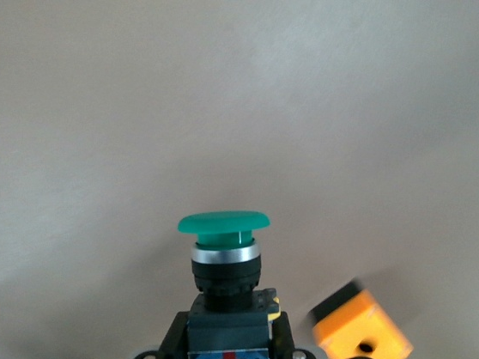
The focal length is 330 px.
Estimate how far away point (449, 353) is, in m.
0.429
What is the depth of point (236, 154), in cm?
35.4
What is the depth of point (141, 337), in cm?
41.1
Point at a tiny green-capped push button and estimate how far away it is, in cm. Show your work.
Location: (226, 229)
Edges: (183, 232), (262, 228)
Apparent size = sqrt((262 - 183)^2 + (232 - 228)^2) = 79 px
Actual size: about 3.2 cm
Depth = focal length * actual size / apparent size = 330 * 3.2 / 79 = 13.4 cm
